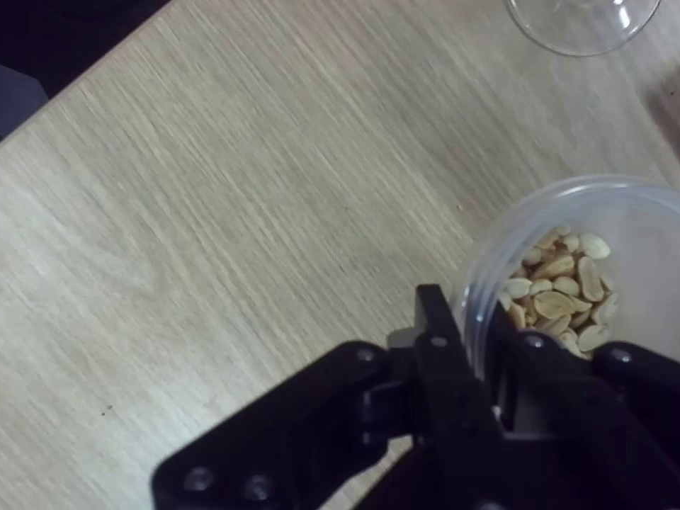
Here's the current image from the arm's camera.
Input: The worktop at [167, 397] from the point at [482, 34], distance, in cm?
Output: Approximately 23.1 centimetres
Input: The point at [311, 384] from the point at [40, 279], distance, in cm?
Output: Approximately 19.7 centimetres
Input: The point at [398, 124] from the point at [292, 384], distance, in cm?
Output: Approximately 16.6 centimetres
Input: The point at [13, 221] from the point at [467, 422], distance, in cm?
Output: Approximately 23.8 centimetres
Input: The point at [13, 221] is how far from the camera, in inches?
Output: Approximately 9.8 inches
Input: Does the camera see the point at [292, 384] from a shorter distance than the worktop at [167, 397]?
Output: Yes
